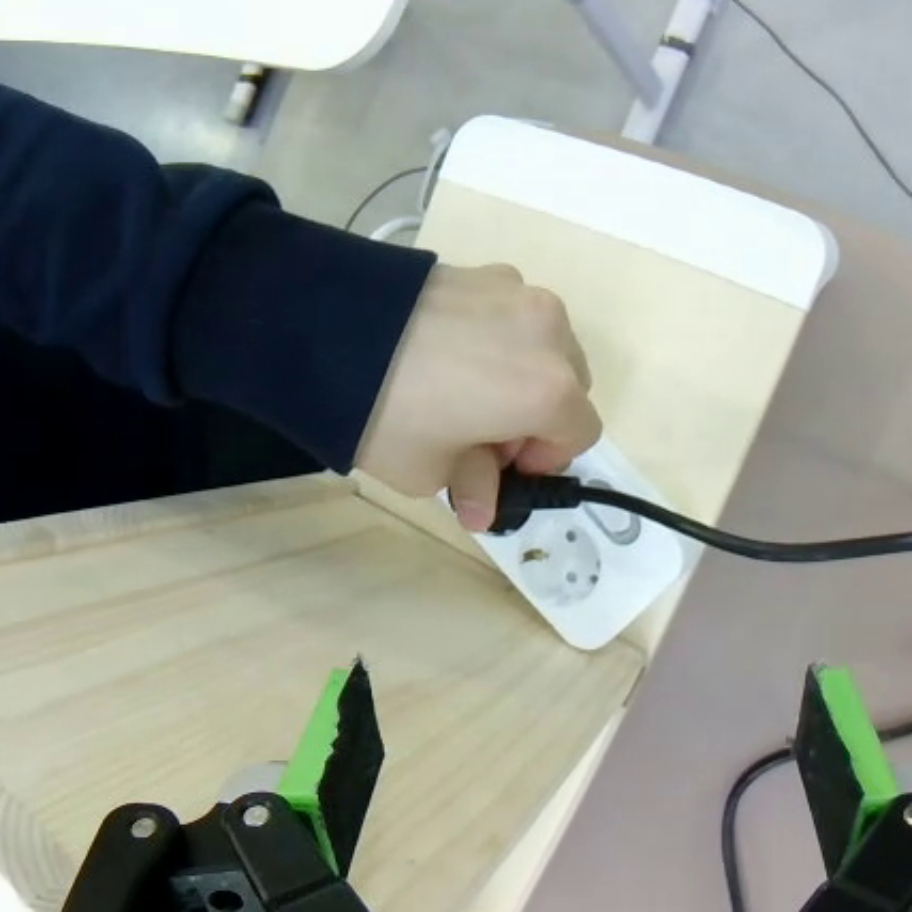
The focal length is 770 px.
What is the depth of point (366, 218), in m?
1.58
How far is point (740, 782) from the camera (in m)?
0.41
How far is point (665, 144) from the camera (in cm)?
128.7
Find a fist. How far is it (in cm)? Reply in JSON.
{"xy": [483, 394], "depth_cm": 25.1}
